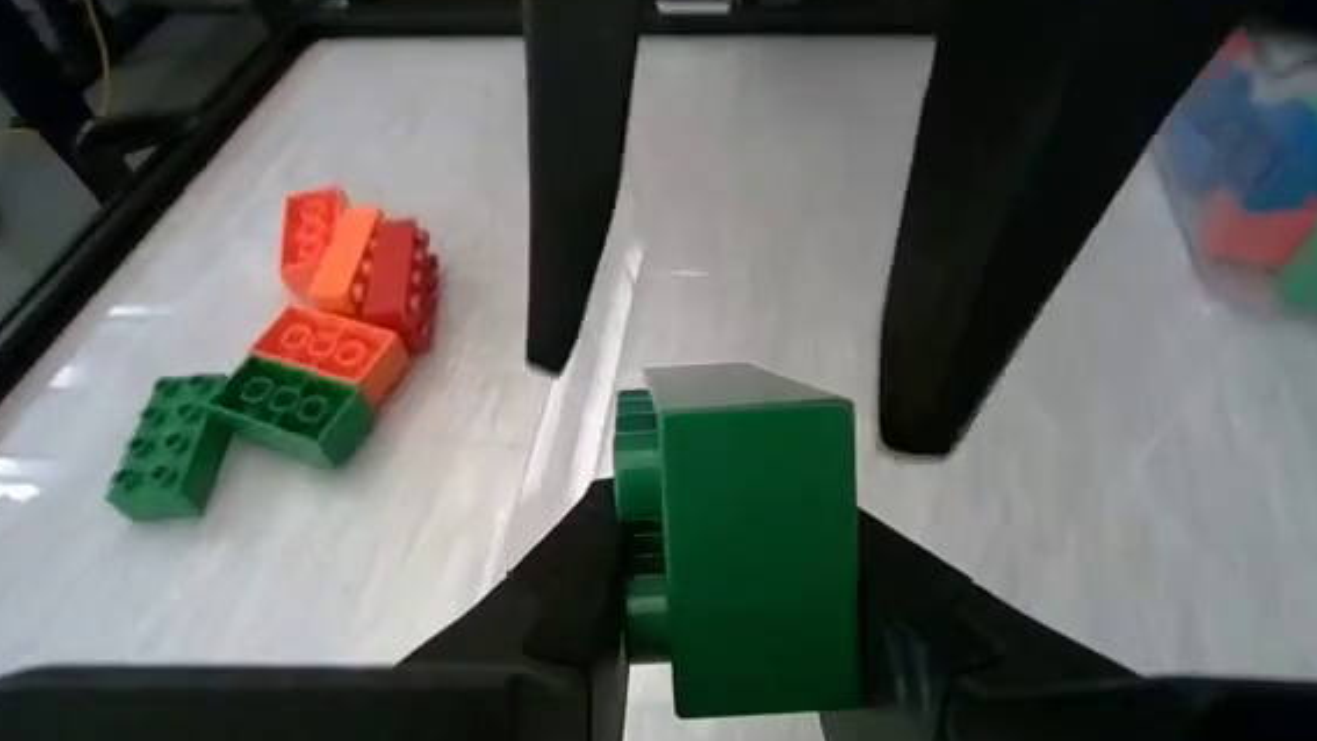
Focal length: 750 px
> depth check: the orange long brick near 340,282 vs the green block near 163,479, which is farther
The orange long brick.
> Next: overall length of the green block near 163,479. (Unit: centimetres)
6.5 cm.
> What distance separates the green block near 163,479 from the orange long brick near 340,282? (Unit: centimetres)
11.4 cm.
